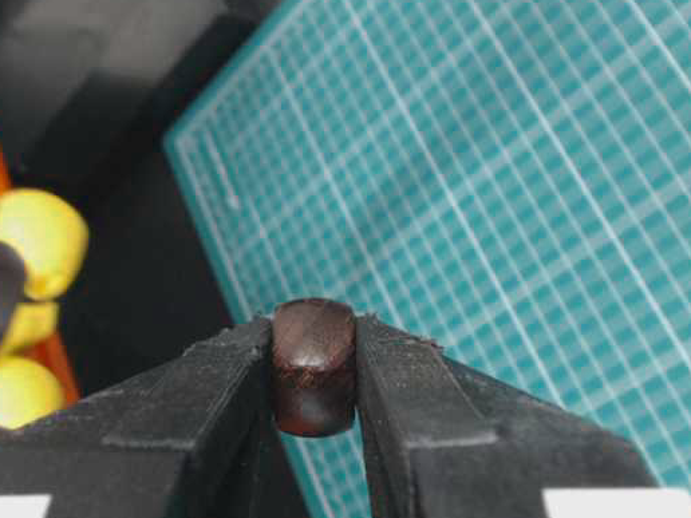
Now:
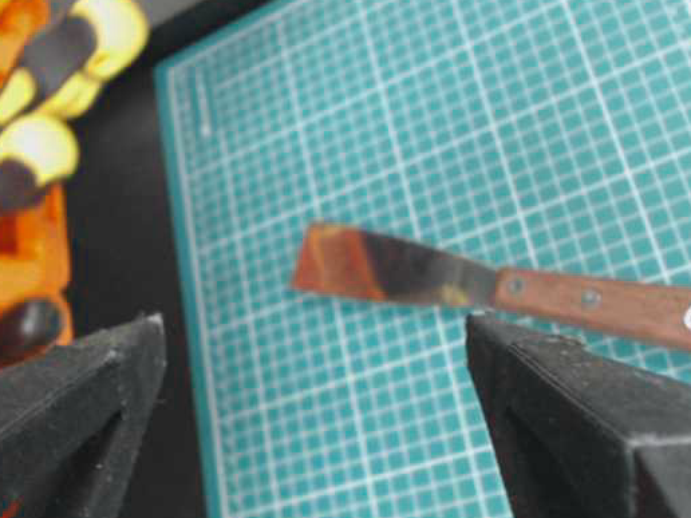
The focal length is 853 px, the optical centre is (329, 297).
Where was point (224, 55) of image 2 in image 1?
[227, 108]
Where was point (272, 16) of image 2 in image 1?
[262, 49]
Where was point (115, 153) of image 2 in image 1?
[154, 245]
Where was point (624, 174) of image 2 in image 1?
out of view
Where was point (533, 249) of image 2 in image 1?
[639, 274]
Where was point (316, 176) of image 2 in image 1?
[362, 230]
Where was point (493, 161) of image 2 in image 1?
[559, 170]
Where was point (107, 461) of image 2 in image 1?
on the gripper
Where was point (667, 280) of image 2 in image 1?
out of view
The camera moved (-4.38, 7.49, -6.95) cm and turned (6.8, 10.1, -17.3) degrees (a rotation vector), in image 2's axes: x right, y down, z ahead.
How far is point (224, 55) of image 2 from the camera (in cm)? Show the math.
In image 1: (227, 108)
Lens distortion: small
Corrected for the turn = (227, 108) rotated by (-6.8, -10.1, 17.3) degrees = (123, 162)
Disparity in y = 162 - 55 = 107 px
Pixels from centre = 162 - 297 = -135 px
Depth = (focal length × move down - pixels from centre × move ahead) / disparity = (853 × 7.49 - (-135) × (-6.95)) / 107 = (6388.97 - 938.25) / 107 = 5450.72 / 107 = 50.9 cm
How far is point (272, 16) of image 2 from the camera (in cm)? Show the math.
In image 1: (262, 49)
Lens distortion: small
Corrected for the turn = (262, 49) rotated by (-6.8, -10.1, 17.3) degrees = (176, 119)
Disparity in y = 119 - 16 = 103 px
Pixels from centre = 119 - 297 = -178 px
Depth = (focal length × move down - pixels from centre × move ahead) / disparity = (853 × 7.49 - (-178) × (-6.95)) / 103 = (6388.97 - 1237.1) / 103 = 5151.87 / 103 = 50.0 cm
